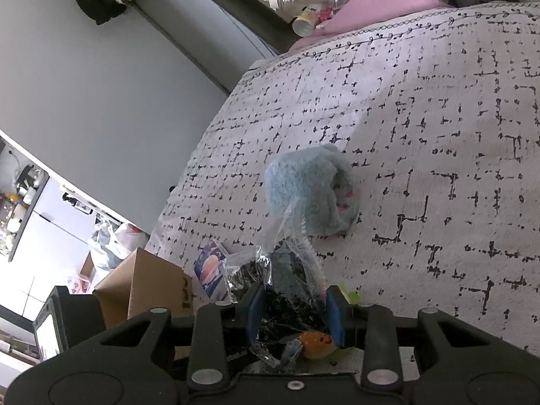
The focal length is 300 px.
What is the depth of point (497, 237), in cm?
17.7
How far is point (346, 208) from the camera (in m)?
0.254
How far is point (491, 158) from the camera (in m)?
0.206
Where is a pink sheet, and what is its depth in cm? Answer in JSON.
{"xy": [366, 9], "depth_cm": 47.1}
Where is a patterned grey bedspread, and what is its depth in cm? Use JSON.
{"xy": [468, 121], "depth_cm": 23.3}
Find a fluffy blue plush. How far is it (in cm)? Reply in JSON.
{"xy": [312, 179], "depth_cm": 22.9}
